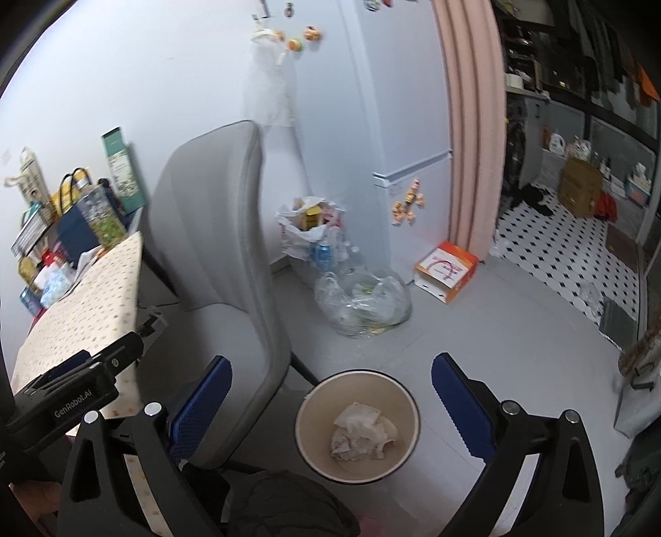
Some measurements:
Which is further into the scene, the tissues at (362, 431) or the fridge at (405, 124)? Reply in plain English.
The more distant is the fridge.

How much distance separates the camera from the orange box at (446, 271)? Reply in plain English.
That's 107.0 centimeters.

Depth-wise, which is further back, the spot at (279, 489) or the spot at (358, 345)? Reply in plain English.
Looks like the spot at (358, 345).

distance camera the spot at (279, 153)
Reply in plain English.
The spot at (279, 153) sits about 107.1 centimeters away.

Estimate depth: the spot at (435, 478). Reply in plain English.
58.6 centimeters, roughly.

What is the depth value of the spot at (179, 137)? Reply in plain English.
That's 77.4 centimeters.

